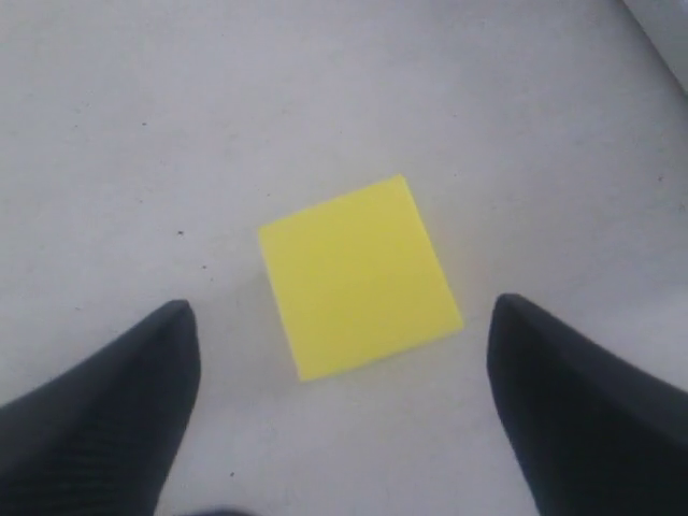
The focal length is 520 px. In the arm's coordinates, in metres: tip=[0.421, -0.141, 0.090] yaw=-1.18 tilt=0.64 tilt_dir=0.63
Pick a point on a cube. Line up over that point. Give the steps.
Cube: at (357, 275)
Where the gripper would land: (361, 363)
Offset right in the picture ≈ -0.001 m
Offset up in the picture ≈ 0.031 m
Picture right, in the arm's axes = (cos(yaw), sin(yaw)) = (cos(-1.18), sin(-1.18)) = (0.381, -0.925)
Picture up, in the arm's axes = (-sin(yaw), cos(yaw)) = (0.925, 0.381)
Move = offset right × picture right + offset up × picture up = -0.001 × (0.381, -0.925) + 0.031 × (0.925, 0.381) = (0.028, 0.013) m
New position = tip + move = (0.421, -0.141) + (0.028, 0.013) = (0.449, -0.128) m
Length of the move = √(0.028² + 0.013²) = 0.031 m
Lined up before the move (within 0.02 m)? 0.031 ≥ 0.02, so no
